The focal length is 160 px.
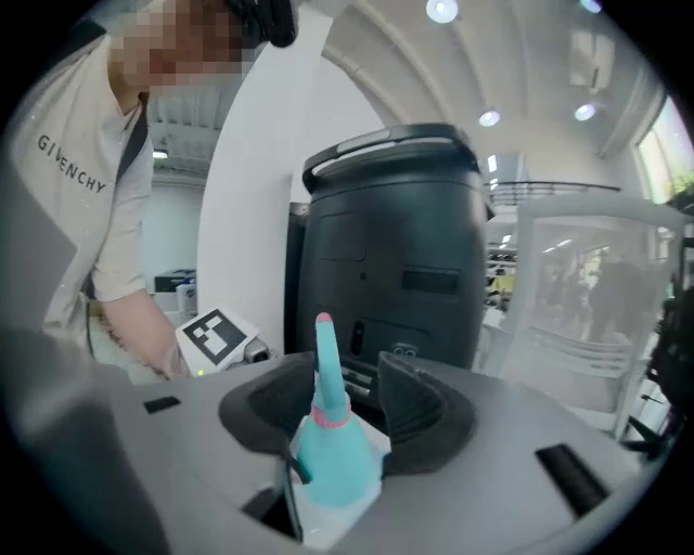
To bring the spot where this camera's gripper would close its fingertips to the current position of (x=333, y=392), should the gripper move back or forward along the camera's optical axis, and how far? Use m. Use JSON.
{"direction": "back", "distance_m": 0.024}

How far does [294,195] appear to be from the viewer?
0.460 meters

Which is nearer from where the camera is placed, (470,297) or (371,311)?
(470,297)

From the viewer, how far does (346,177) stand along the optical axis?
0.399 m

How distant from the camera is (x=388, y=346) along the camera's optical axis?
34.0cm

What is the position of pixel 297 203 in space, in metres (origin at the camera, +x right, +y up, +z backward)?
(-0.152, 0.227, -0.475)

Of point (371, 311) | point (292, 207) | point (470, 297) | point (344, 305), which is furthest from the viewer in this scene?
point (292, 207)

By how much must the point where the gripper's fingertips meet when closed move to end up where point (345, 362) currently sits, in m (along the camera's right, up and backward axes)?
(0.004, -0.170, -0.287)

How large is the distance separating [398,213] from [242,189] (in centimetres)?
39.5

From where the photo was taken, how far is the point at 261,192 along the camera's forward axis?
391 millimetres

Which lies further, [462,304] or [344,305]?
[344,305]

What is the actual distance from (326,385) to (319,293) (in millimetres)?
382

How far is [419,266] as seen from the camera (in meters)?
0.319

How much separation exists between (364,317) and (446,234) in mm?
252

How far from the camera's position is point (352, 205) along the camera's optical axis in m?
0.405

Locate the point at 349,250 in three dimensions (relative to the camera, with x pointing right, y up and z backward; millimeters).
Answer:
(8, 63, -403)

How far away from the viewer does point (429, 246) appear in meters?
0.311

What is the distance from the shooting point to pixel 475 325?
0.923 ft

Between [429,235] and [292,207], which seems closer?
[429,235]

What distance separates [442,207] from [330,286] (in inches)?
12.96

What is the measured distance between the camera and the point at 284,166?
421 mm

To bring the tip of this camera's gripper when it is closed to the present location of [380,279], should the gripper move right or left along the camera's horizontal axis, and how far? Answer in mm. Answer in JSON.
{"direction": "right", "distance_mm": 81}

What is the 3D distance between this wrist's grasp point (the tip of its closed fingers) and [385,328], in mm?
265

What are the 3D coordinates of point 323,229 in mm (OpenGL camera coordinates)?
(-66, 136, -462)

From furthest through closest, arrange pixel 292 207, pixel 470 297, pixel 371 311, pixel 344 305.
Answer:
pixel 292 207, pixel 344 305, pixel 371 311, pixel 470 297

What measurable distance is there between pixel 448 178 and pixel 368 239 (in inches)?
8.93

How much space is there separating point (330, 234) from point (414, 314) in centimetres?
29.7
